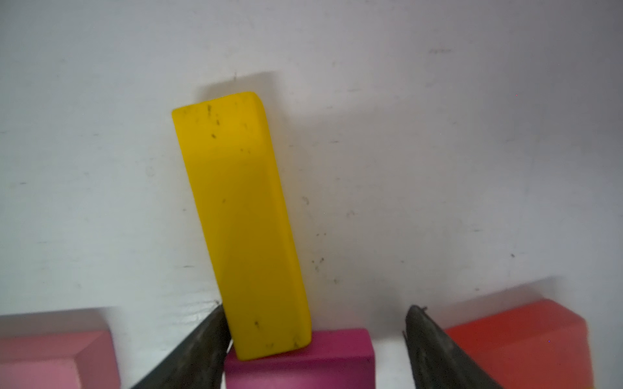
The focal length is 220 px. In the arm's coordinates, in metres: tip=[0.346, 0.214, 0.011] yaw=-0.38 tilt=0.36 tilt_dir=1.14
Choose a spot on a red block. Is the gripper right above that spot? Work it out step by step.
Red block: pixel (516, 343)
Spot straight below the gripper: (322, 312)
Error right in the image: about 0.077 m
Error up in the image: about -0.003 m
Image right, in the arm's axes = (cos(yaw), sin(yaw)) = (cos(-0.38), sin(-0.38)) = (0.929, -0.371)
Image up, in the arm's axes = (-sin(yaw), cos(yaw)) = (0.371, 0.929)
Move = error right * image right + error up * image up = 0.077 * (0.929, -0.371) + (-0.003) * (0.371, 0.929) = (0.070, -0.031) m
Goal = tip + move = (0.346, 0.214) + (0.070, -0.031) = (0.416, 0.183) m
Length of the move = sqrt(0.070^2 + (-0.031)^2) = 0.077 m
Lined up (within 0.02 m)? 0.077 >= 0.02, so no
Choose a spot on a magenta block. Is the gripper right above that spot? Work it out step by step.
Magenta block: pixel (300, 357)
Spot straight below the gripper: (322, 312)
Error right in the image: about -0.010 m
Error up in the image: about -0.009 m
Image right, in the arm's axes = (cos(yaw), sin(yaw)) = (cos(-0.38), sin(-0.38)) = (0.929, -0.371)
Image up, in the arm's axes = (-sin(yaw), cos(yaw)) = (0.371, 0.929)
Move = error right * image right + error up * image up = -0.010 * (0.929, -0.371) + (-0.009) * (0.371, 0.929) = (-0.013, -0.005) m
Goal = tip + move = (0.346, 0.214) + (-0.013, -0.005) = (0.333, 0.209) m
Length of the move = sqrt((-0.013)^2 + (-0.005)^2) = 0.014 m
Lined up (within 0.02 m)? 0.014 < 0.02, so yes
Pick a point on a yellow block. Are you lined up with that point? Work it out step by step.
Yellow block: pixel (240, 218)
Spot straight below the gripper: (322, 312)
Error right in the image: about -0.032 m
Error up in the image: about 0.043 m
Image right, in the arm's axes = (cos(yaw), sin(yaw)) = (cos(-0.38), sin(-0.38)) = (0.929, -0.371)
Image up, in the arm's axes = (-sin(yaw), cos(yaw)) = (0.371, 0.929)
Move = error right * image right + error up * image up = -0.032 * (0.929, -0.371) + 0.043 * (0.371, 0.929) = (-0.014, 0.052) m
Goal = tip + move = (0.346, 0.214) + (-0.014, 0.052) = (0.332, 0.266) m
Length of the move = sqrt((-0.014)^2 + 0.052^2) = 0.054 m
Lined up (within 0.02 m)? 0.054 >= 0.02, so no
